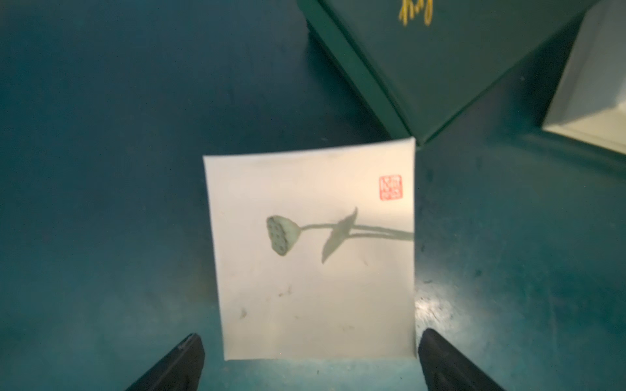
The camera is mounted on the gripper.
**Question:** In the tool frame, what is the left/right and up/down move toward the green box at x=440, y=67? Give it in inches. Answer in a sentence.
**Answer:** In the plane normal to the approach direction, the tool must move to align with the green box at x=440, y=67 by 1.9 inches to the right and 3.7 inches up.

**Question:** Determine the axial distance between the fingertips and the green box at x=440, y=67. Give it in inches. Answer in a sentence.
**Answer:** To be level with the green box at x=440, y=67, the gripper must still advance 1.3 inches.

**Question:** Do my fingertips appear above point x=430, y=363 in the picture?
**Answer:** Yes.

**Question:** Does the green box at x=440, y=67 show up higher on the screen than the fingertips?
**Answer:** Yes.

